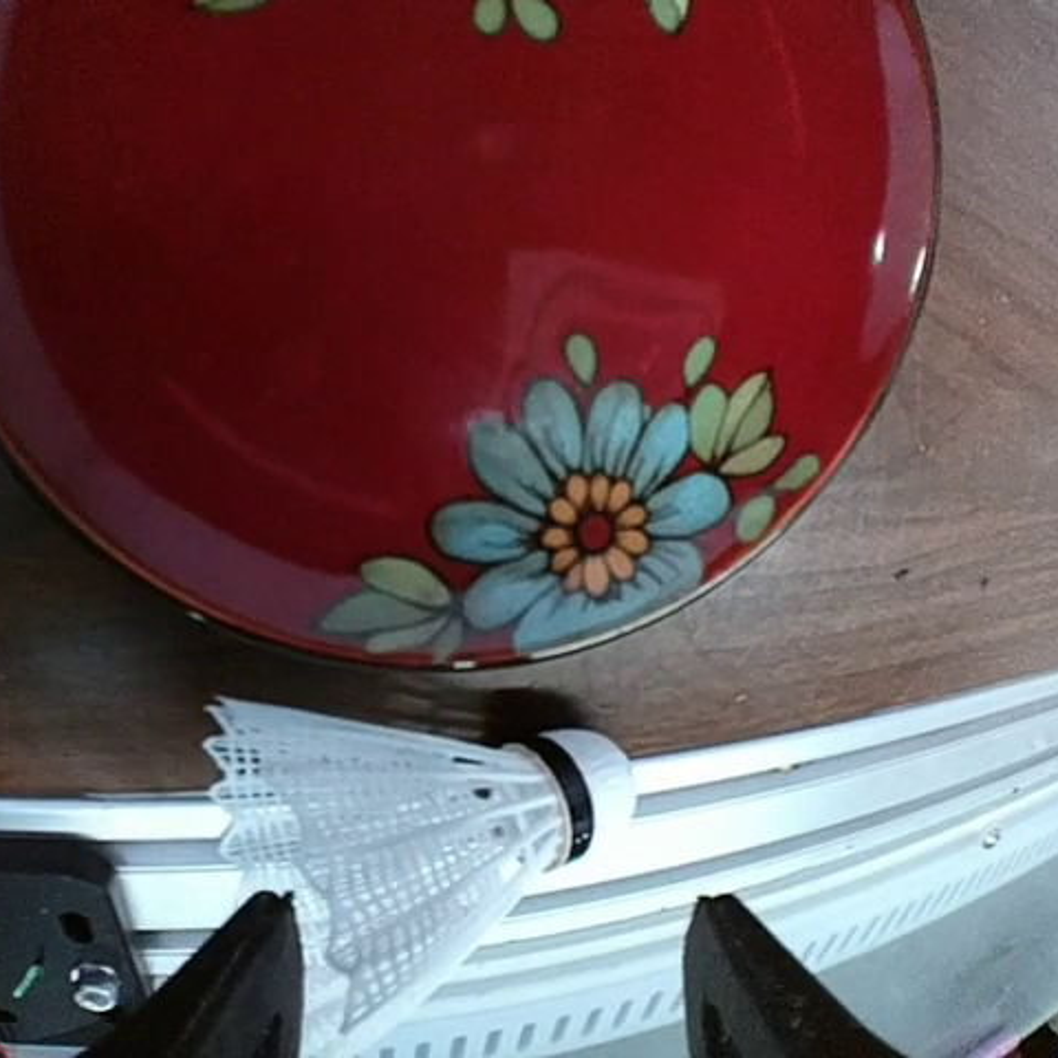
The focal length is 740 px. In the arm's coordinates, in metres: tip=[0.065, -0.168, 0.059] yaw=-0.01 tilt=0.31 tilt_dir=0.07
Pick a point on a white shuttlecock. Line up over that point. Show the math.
White shuttlecock: at (406, 838)
Spot straight below the gripper: (429, 772)
Offset right in the picture ≈ -0.006 m
Offset up in the picture ≈ -0.010 m
Picture right, in the arm's axes = (cos(yaw), sin(yaw)) = (cos(-0.01), sin(-0.01)) = (1.000, -0.010)
Picture up, in the arm's axes = (-sin(yaw), cos(yaw)) = (0.010, 1.000)
Move = offset right × picture right + offset up × picture up = -0.006 × (1.000, -0.010) + (-0.010) × (0.010, 1.000) = (-0.006, -0.010) m
New position = tip + move = (0.065, -0.168) + (-0.006, -0.010) = (0.059, -0.178) m
Distance to move = √((-0.006)² + (-0.010)²) = 0.012 m
Lined up already (within 0.02 m)? 0.012 < 0.02, so yes
